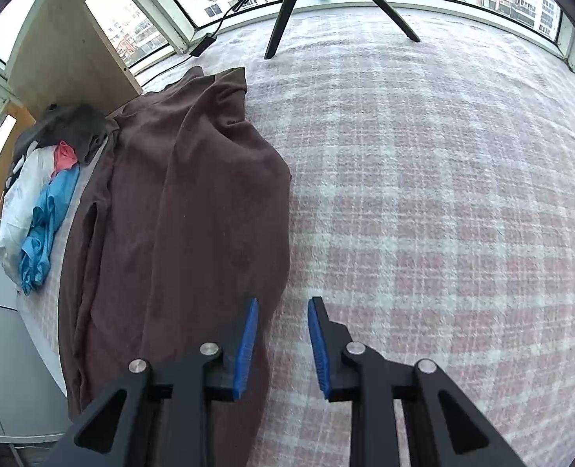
Q1. Tell me the distance between the surface at (229, 119) and the surface at (384, 376). Use centimetres. Leave out the unit.
A1. 25.4

Q2. The surface at (384, 376) — depth? Use centimetres. Leave out the unit.
A2. 6.2

Q3. From this vantage point, how far off is the surface at (272, 313)? Use centimetres. Leave out the unit.
A3. 18.2

Q4. Which has the larger depth value, the surface at (229, 119) or the surface at (151, 130)?
A4. surface at (151, 130)

